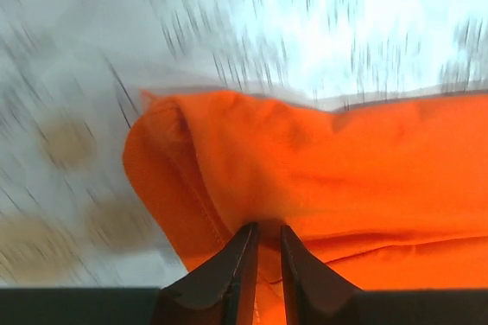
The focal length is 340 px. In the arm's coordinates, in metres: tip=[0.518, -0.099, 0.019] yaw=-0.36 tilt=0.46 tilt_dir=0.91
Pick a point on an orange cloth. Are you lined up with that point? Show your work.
Orange cloth: at (423, 193)
Spot straight below the gripper: (266, 230)
Gap right in the picture ≈ 0.070 m
Gap up in the picture ≈ 0.015 m
Picture right, in the arm's axes = (cos(yaw), sin(yaw)) = (cos(-0.36), sin(-0.36)) = (0.936, -0.352)
Picture up, in the arm's axes = (-sin(yaw), cos(yaw)) = (0.352, 0.936)
Move = gap right · picture right + gap up · picture up = 0.070 · (0.936, -0.352) + 0.015 · (0.352, 0.936) = (0.071, -0.011) m
Goal = tip + move = (0.518, -0.099) + (0.071, -0.011) = (0.589, -0.110) m
Length of the move = √(0.071² + (-0.011)²) = 0.072 m
Lined up (within 0.02 m)? 0.072 ≥ 0.02, so no
